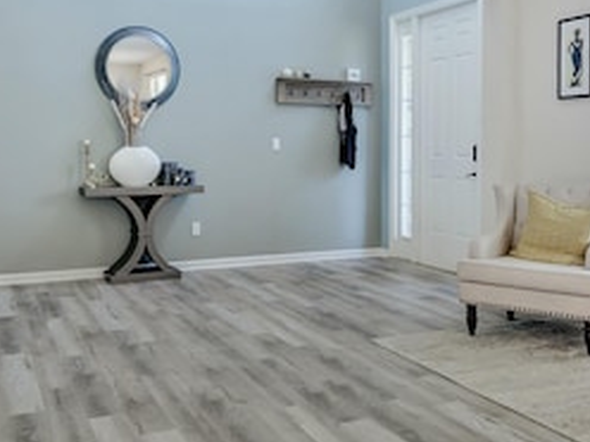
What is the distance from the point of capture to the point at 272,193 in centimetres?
684

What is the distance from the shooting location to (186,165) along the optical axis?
6467 millimetres

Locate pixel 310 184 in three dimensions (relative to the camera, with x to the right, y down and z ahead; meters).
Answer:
(0.14, -0.35, 7.01)

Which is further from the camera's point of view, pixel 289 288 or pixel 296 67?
pixel 296 67

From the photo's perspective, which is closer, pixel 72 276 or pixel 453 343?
pixel 453 343

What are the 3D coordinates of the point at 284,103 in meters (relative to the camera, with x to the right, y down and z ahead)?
(-0.10, -1.10, 6.84)

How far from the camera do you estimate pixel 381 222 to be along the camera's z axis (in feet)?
24.2

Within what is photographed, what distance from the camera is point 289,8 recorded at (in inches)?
269

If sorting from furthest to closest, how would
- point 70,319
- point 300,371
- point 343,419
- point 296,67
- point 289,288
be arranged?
1. point 296,67
2. point 289,288
3. point 70,319
4. point 300,371
5. point 343,419

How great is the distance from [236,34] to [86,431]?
4.61 meters

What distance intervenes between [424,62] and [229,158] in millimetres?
1985

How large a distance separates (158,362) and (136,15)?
3.63m

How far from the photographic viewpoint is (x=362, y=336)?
13.6ft

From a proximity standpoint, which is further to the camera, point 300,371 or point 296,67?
point 296,67

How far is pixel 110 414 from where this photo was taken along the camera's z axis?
290 centimetres

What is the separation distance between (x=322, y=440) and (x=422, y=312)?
2220mm

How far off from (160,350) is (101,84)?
3025 millimetres

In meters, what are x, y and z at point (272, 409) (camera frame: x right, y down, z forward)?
(-0.09, 0.77, 2.95)

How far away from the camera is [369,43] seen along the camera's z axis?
7220mm

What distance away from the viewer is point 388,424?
2.80 m

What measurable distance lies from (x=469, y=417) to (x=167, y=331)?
78.8 inches

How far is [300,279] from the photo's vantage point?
236 inches

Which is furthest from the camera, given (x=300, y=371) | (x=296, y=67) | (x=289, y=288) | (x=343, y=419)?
(x=296, y=67)
